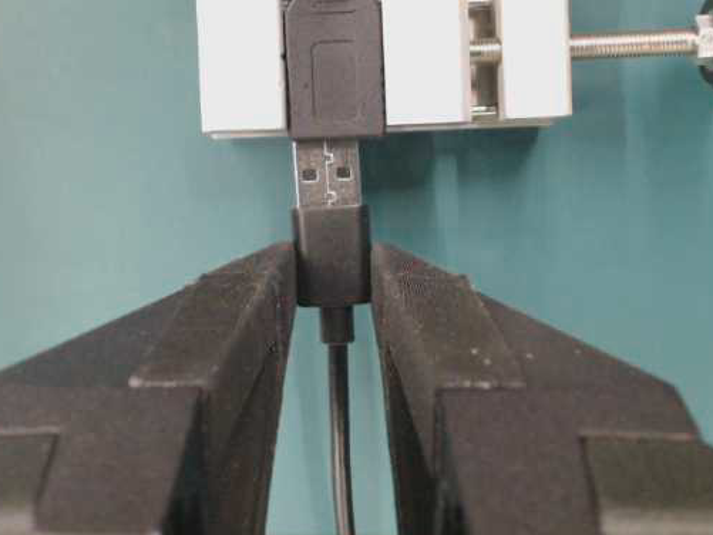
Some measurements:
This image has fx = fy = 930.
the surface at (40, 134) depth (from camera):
187 mm
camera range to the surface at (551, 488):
72 mm
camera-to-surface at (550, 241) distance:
192 mm
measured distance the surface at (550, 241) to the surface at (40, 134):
107 mm
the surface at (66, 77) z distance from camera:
186 mm
